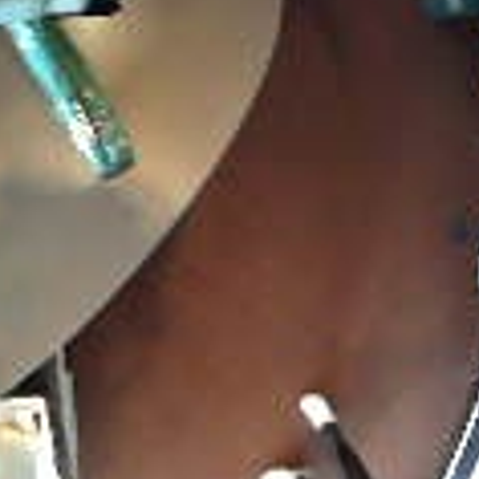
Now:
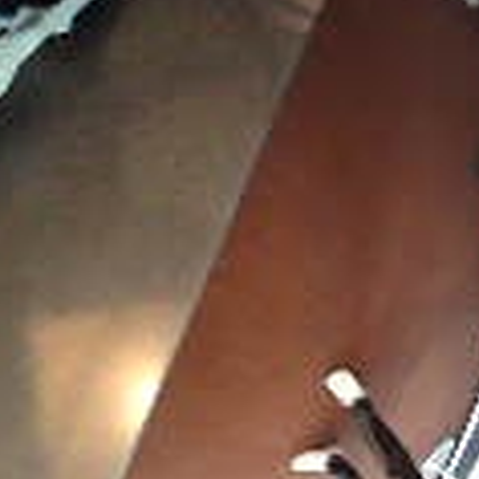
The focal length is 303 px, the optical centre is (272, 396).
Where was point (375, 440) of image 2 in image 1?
[339, 458]
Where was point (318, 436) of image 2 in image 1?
[288, 455]
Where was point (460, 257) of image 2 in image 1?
[435, 310]
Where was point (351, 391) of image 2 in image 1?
[321, 416]
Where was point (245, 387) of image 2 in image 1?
[227, 392]
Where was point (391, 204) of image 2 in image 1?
[370, 256]
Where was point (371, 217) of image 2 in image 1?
[351, 264]
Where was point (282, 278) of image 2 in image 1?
[269, 303]
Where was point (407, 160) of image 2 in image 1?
[388, 220]
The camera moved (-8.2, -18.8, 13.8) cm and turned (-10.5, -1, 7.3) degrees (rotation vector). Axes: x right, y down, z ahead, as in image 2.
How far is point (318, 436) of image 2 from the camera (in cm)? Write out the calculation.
Match in image 1: (288, 455)
Lens distortion: small
Corrected for the turn = (288, 455) rotated by (10.5, 1, -7.3) degrees = (297, 396)
Parallax in y = 396 - 436 = -40 px
Pixels from centre = 396 - 396 = 0 px
Depth = (focal length * move down - pixels from centre * move ahead) / parallax = (303 * (-18.8) - 0 * 13.8) / (-40) = (-5696.4 - 0) / (-40) = -5696.4 / (-40) = 142.4 cm
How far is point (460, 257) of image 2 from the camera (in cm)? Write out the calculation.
Match in image 1: (435, 310)
Lens distortion: too large to triangulate
Estimated depth ≈ 137.2 cm
